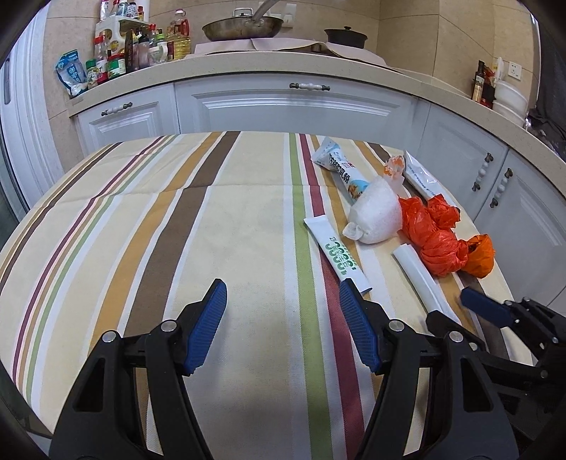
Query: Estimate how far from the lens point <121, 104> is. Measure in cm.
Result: Roughly 43.4 cm from the viewpoint.
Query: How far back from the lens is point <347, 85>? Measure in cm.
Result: 53.1 cm.
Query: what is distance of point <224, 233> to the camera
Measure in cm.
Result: Roughly 18.7 cm.
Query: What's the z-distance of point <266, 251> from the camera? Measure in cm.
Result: Estimated at 17.5 cm.
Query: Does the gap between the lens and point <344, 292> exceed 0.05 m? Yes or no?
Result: Yes
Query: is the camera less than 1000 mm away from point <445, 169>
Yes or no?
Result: Yes
